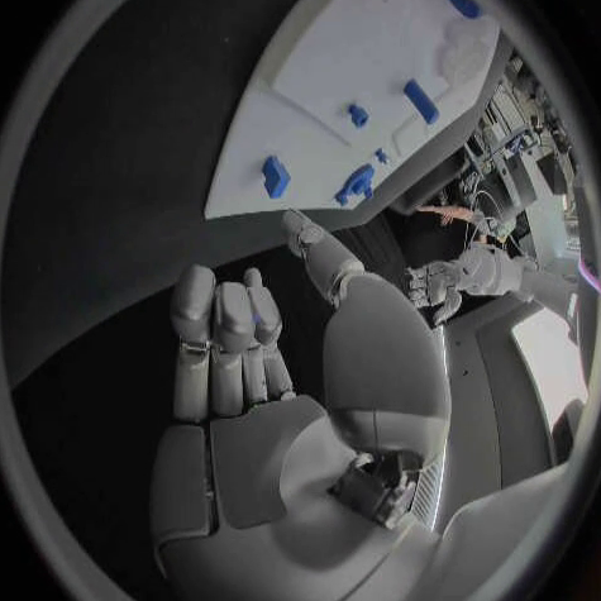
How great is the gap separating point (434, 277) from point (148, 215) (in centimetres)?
50.4

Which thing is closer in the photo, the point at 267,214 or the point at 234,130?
the point at 234,130

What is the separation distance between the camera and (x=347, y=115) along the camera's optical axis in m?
0.111

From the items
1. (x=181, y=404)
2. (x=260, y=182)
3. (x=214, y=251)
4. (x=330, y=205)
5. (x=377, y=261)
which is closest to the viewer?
(x=181, y=404)

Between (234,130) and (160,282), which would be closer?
(234,130)

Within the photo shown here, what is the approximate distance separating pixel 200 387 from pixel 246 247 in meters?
0.209

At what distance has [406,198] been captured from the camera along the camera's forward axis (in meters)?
1.255

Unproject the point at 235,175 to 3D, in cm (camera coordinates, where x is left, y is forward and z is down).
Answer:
(5.3, 12.2, -8.4)

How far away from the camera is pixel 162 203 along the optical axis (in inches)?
3.99

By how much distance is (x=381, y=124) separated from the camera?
5.88 inches

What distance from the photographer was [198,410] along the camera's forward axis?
73 mm

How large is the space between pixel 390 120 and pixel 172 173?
0.235m

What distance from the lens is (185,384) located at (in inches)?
2.88

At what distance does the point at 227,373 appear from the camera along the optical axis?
0.085 meters

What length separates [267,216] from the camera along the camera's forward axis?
0.736 feet

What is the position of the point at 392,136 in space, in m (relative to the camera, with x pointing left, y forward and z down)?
(-0.134, 0.181, -0.188)

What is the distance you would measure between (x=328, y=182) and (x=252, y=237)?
0.129 metres

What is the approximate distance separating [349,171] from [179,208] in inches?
9.07

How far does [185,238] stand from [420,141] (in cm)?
41.3

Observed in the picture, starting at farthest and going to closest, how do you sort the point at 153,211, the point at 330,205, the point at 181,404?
the point at 330,205
the point at 153,211
the point at 181,404

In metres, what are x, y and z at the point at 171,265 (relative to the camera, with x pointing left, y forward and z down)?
(0.152, 0.165, -0.033)

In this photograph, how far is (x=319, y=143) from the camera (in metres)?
0.142
